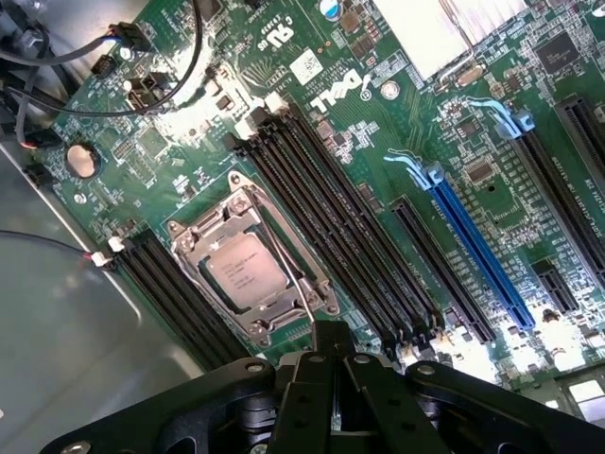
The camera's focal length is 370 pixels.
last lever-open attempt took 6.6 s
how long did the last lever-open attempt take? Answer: The last lever-open attempt took 6.6 s.
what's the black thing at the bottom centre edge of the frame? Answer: the gripper
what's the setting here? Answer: inside an open computer case
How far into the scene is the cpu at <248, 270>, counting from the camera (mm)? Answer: 221 millimeters
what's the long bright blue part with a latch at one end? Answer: an expansion card slot
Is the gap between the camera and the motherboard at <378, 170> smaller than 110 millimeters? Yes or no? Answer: No
